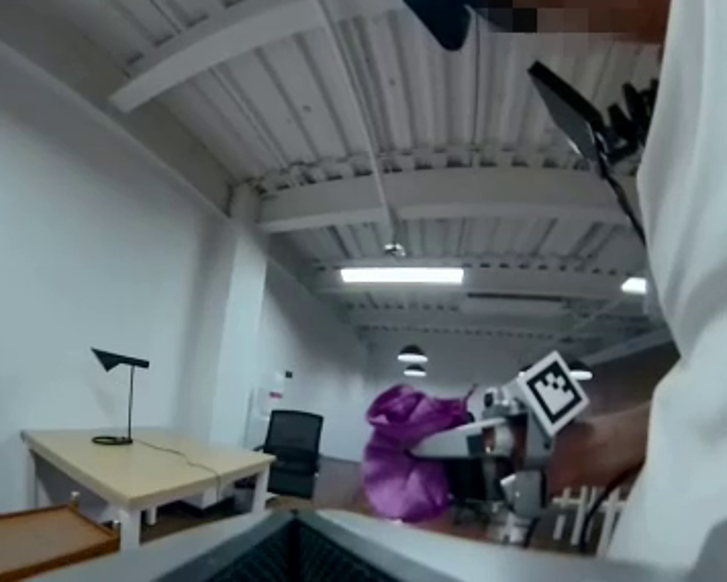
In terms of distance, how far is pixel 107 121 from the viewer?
4.645 ft

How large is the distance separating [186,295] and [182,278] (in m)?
0.134

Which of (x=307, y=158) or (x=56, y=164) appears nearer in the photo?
(x=56, y=164)

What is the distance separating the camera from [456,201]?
2767 millimetres

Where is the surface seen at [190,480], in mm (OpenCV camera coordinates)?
(-611, 697, 866)

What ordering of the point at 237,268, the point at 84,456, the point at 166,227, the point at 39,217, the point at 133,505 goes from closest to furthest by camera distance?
the point at 133,505
the point at 84,456
the point at 39,217
the point at 166,227
the point at 237,268

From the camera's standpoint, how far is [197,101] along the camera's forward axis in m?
1.993

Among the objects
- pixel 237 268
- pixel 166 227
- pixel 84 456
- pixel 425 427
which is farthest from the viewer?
pixel 237 268

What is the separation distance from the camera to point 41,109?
996 mm

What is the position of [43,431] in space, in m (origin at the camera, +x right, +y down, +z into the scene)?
(-1.539, 0.634, 0.869)

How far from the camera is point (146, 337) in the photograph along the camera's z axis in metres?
1.688

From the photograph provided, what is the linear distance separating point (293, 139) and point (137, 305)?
186.4cm

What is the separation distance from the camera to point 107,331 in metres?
1.387

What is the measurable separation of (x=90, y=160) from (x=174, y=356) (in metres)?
1.454

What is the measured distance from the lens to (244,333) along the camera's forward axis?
253.6 cm

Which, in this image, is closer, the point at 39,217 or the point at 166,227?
the point at 39,217

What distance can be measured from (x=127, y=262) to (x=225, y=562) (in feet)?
6.925

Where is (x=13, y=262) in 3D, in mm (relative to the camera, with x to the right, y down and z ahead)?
(-1570, -247, 870)

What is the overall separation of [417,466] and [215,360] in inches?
89.98

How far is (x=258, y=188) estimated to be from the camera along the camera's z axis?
2.999 m

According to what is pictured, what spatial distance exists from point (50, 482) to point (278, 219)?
9.195 feet

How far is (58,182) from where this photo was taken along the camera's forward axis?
112.6 centimetres

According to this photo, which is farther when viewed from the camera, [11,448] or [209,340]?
[209,340]
